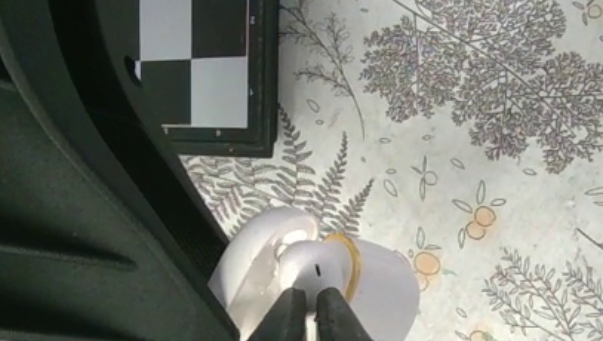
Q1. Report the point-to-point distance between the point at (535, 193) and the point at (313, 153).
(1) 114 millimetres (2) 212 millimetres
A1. 1

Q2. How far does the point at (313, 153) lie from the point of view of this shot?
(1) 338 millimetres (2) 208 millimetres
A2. 1

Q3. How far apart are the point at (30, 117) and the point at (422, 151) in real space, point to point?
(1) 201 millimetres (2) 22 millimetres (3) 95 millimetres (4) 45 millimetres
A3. 1

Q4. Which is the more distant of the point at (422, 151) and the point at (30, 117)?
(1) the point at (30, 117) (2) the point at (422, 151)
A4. 2

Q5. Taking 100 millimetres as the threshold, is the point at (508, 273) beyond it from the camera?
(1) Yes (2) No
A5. 1

